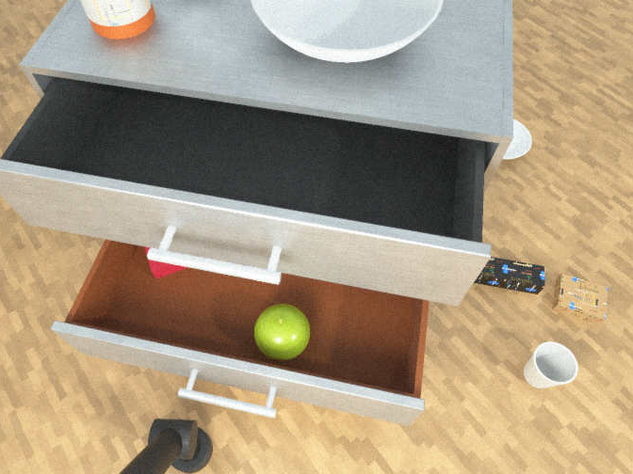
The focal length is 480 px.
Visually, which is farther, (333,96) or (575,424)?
(575,424)

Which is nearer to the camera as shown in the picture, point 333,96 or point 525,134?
point 333,96

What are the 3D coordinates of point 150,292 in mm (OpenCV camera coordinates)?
(-250, 84, 721)

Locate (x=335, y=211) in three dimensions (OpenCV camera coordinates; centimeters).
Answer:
(2.1, -2.8, 52.7)

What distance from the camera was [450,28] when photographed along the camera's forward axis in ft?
1.689

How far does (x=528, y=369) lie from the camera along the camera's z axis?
2.874 ft

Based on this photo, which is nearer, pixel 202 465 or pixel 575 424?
pixel 202 465

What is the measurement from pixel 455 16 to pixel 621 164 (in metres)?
0.864

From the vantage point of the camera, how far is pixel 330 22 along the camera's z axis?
1.682 ft

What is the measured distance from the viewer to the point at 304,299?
719 millimetres

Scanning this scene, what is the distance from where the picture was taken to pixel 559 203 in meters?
1.108

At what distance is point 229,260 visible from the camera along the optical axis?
0.491m

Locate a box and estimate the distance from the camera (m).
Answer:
(580, 298), 0.960 m

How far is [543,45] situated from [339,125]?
42.73 inches

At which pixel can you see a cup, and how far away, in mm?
(550, 366), 904 mm

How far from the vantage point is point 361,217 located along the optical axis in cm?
52.3

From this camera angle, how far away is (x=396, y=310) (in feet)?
2.338

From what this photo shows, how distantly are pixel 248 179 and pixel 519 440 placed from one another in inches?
26.42

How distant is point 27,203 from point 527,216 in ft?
3.199
